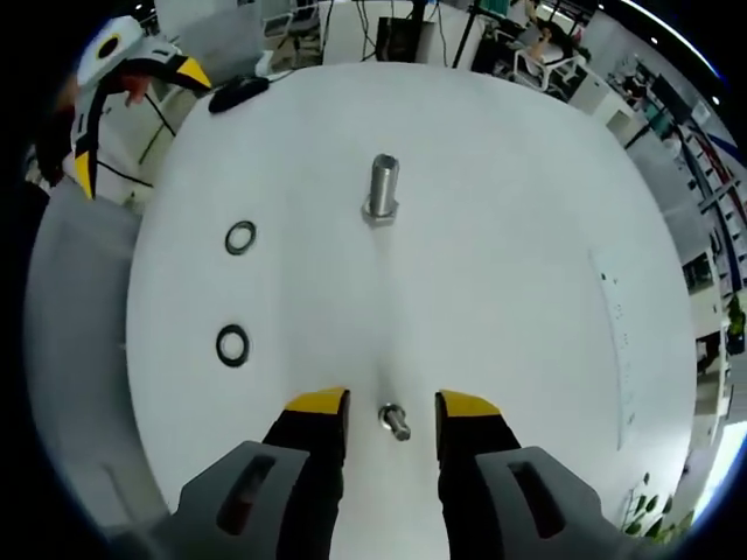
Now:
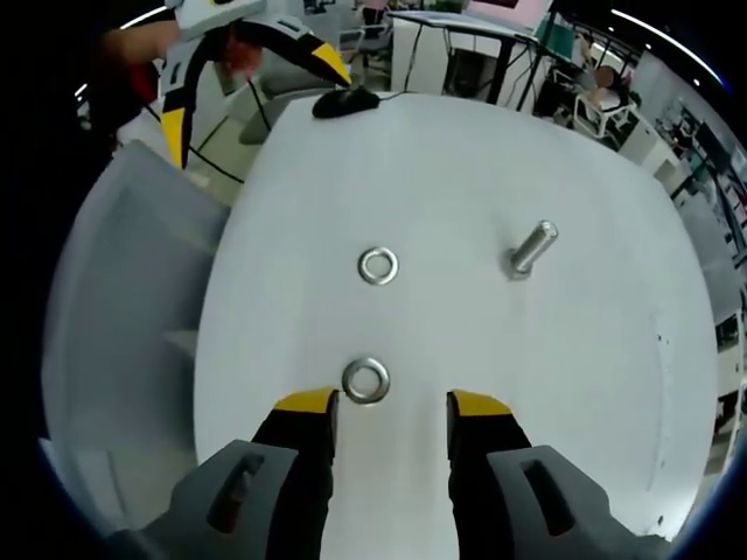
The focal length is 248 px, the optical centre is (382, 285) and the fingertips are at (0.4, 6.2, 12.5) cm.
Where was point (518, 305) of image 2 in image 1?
[382, 252]
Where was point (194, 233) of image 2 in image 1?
[118, 246]
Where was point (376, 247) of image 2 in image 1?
[241, 221]
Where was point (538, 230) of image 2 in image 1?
[375, 166]
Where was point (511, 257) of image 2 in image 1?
[369, 203]
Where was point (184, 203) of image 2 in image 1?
[108, 221]
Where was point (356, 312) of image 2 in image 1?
[225, 282]
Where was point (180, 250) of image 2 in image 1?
[109, 262]
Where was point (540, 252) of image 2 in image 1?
[391, 190]
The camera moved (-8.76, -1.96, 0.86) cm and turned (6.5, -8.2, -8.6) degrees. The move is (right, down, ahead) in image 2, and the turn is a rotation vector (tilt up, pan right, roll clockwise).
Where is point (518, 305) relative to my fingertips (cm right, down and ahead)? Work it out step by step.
Match in image 1: (382, 252)
Lens distortion: too large to triangulate
Estimated depth ≈ 19.7 cm
Right of the camera ≈ 12.1 cm
Down from the camera ≈ 1.7 cm
Offset = (right, down, depth) − fingertips = (12.1, 1.7, 19.7) − (0.4, 6.2, 12.5) = (11.7, -4.5, 7.2) cm
Would the fingertips close on that exact spot? no
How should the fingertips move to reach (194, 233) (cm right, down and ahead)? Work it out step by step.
Match in image 1: (118, 246)
Lens distortion: too large to triangulate
Estimated depth ≈ 20.7 cm
Right of the camera ≈ -20.4 cm
Down from the camera ≈ -5.6 cm
Offset = (right, down, depth) − fingertips = (-20.4, -5.6, 20.7) − (0.4, 6.2, 12.5) = (-20.8, -11.8, 8.2) cm
Would the fingertips close on that exact spot? no
